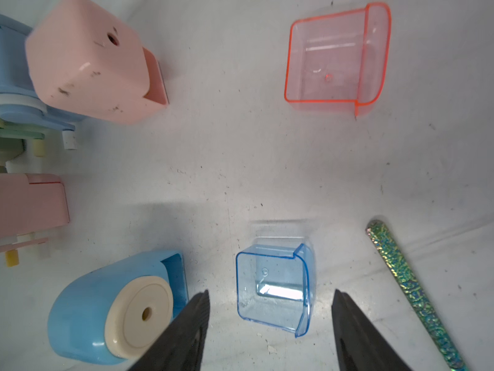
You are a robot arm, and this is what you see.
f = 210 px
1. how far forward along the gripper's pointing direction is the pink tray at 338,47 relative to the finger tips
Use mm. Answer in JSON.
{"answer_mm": 127}
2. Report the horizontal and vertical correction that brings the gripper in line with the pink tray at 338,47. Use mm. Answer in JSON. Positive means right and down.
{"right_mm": 51, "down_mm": -105}
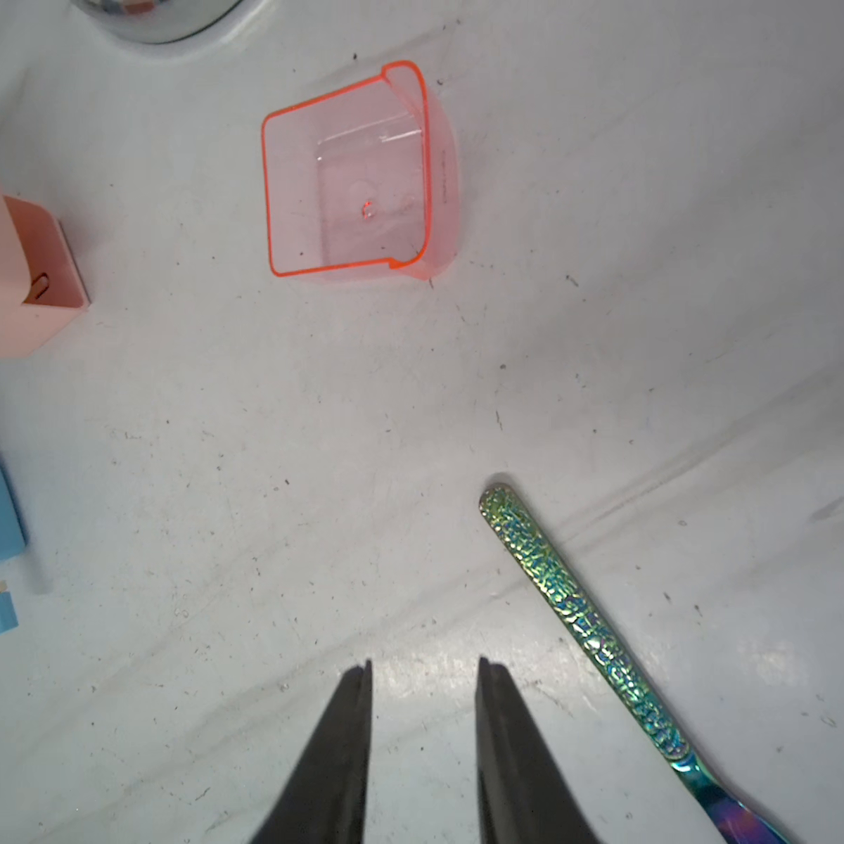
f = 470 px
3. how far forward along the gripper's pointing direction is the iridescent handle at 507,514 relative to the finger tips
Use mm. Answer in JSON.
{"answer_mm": 75}
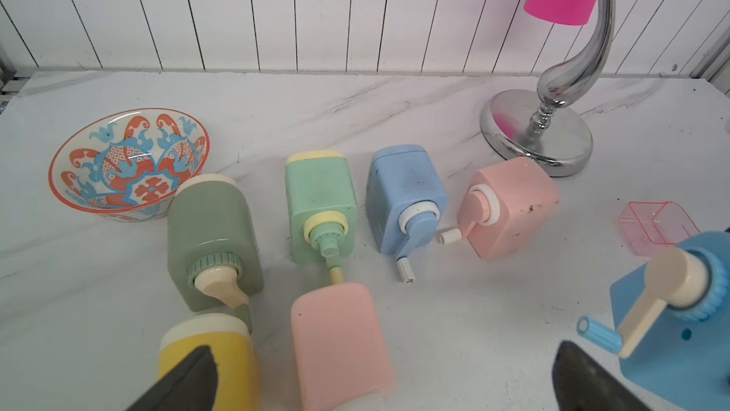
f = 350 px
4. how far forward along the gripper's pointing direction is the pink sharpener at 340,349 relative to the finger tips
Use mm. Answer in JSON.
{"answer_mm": 69}
